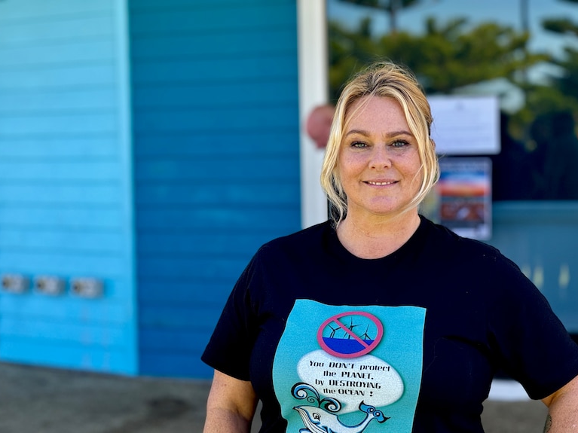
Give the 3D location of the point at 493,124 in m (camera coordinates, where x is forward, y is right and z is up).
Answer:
(4.26, 1.10, 0.50)

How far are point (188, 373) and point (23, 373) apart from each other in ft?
3.67

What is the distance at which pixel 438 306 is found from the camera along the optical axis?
1.75m

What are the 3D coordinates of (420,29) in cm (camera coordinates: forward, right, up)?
(439, 73, 104)

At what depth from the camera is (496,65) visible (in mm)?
4240

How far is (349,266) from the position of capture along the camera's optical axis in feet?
6.06

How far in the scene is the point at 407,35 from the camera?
14.5 feet

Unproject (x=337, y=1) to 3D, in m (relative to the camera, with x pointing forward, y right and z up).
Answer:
(4.53, 0.28, 1.23)

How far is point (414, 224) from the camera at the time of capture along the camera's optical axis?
6.25ft

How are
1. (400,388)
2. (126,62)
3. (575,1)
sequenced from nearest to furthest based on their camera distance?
(400,388)
(575,1)
(126,62)

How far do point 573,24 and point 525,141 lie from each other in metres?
0.64

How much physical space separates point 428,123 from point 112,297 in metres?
3.55

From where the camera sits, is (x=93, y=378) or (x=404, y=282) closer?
(x=404, y=282)

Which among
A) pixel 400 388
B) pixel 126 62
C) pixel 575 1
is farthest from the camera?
pixel 126 62

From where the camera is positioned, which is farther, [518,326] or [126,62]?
[126,62]

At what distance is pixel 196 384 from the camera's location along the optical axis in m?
4.83

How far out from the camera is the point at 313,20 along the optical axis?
4.49 m

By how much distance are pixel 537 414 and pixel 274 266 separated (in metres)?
2.74

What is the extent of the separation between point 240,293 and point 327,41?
2.88 m

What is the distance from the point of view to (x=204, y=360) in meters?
1.97

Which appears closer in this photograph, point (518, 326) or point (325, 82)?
point (518, 326)

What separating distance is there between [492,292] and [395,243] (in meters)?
0.26

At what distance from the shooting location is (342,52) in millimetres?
4554
